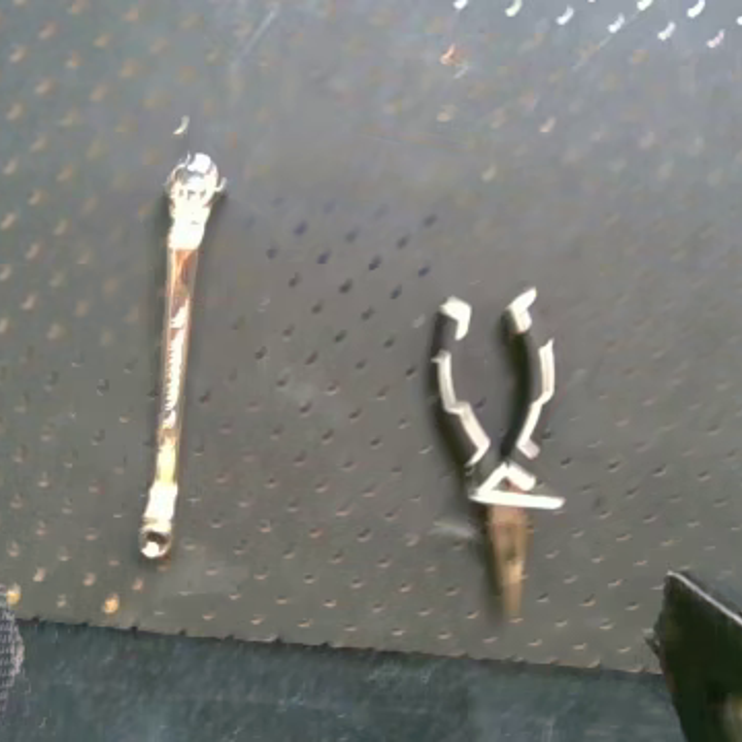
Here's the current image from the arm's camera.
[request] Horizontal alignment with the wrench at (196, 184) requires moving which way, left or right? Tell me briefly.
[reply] Left!
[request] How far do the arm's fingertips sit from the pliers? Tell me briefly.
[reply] It's 237 mm.
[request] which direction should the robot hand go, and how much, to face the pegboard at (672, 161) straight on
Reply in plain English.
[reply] 141 mm to the right and 26 mm up in the end effector's frame.
